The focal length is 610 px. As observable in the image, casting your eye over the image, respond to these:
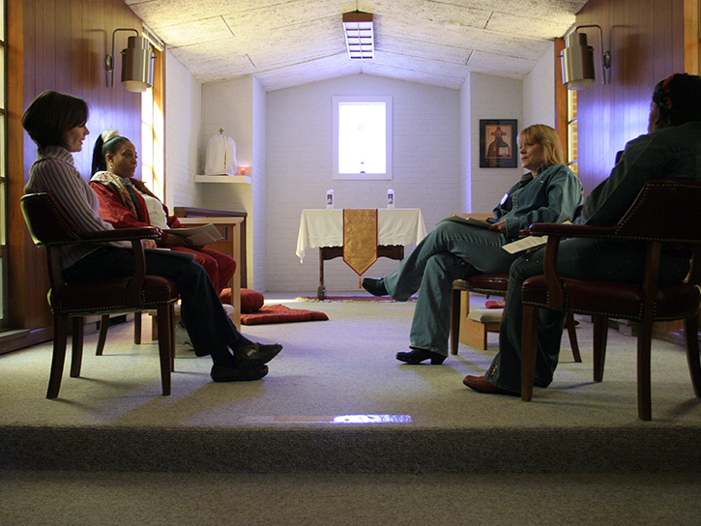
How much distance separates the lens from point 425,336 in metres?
2.62

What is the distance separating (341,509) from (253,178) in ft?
20.7

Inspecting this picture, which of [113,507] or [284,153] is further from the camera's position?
[284,153]

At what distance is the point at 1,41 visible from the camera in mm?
3224

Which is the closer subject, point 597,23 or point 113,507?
point 113,507

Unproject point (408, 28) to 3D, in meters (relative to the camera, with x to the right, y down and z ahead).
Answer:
(0.59, -2.40, 6.28)

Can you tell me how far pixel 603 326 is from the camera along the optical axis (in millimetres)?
2269

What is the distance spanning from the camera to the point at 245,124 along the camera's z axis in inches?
293

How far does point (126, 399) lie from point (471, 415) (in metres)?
1.13

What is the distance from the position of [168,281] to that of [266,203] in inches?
241

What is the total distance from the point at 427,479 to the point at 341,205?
6.66 metres

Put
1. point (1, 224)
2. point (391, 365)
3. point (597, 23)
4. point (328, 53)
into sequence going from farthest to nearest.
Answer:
1. point (328, 53)
2. point (597, 23)
3. point (1, 224)
4. point (391, 365)

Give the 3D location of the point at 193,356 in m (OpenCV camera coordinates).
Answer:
(-0.76, 0.45, 2.99)

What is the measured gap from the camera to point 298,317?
14.6 ft

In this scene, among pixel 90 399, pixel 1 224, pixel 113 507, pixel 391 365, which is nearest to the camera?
pixel 113 507

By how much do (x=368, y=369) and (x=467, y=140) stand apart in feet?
18.1

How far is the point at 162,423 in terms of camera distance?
1.74 meters

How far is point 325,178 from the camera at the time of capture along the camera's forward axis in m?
8.18

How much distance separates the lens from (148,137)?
565 centimetres

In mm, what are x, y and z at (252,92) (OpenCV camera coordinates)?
(-1187, -2076, 7479)

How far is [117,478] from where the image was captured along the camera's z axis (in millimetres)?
1683

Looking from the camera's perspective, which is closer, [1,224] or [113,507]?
[113,507]

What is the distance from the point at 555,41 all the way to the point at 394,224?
232cm
